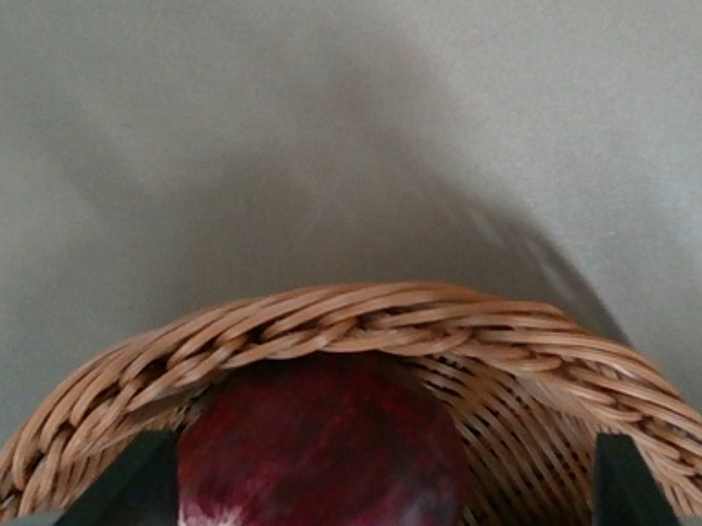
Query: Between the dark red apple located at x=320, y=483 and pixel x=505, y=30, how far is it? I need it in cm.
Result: 14.1 cm
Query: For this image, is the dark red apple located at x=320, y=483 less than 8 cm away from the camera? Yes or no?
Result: no
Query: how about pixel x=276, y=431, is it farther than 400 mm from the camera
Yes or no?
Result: no
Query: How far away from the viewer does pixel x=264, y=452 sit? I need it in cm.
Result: 18.5 cm
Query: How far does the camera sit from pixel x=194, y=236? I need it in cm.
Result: 24.2 cm
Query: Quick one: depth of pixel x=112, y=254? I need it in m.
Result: 0.246 m
